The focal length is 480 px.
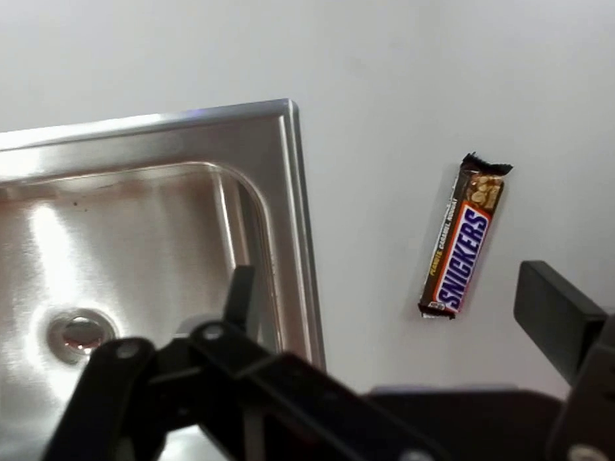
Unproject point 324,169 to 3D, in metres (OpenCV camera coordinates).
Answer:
(0.012, -0.044, 0.345)

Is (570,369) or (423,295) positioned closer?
(570,369)

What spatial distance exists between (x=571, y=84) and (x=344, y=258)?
0.201 metres

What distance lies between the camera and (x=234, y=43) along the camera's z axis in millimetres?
316

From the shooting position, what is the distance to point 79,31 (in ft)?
1.015

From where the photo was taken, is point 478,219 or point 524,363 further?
point 524,363

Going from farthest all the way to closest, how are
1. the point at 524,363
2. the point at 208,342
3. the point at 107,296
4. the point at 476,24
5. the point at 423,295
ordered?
the point at 107,296, the point at 524,363, the point at 423,295, the point at 476,24, the point at 208,342

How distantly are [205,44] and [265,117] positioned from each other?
0.061m

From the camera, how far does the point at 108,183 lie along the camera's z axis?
0.437 m

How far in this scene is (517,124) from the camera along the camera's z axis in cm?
34.6

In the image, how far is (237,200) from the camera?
0.426 metres

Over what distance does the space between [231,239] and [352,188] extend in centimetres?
14.7

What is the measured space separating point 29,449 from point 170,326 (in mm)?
207

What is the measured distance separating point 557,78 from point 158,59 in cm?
27.3

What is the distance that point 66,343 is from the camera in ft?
1.601

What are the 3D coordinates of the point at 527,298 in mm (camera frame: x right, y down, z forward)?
(69, 21, 154)

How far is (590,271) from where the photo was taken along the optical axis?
1.268 ft

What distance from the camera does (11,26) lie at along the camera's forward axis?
12.06 inches

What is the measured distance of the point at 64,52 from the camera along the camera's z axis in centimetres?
31.2

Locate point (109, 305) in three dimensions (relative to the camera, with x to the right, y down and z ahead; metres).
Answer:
(-0.198, 0.075, 0.479)

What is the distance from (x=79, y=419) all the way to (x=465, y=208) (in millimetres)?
300

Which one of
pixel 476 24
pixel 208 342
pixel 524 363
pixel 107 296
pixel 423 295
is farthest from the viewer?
pixel 107 296
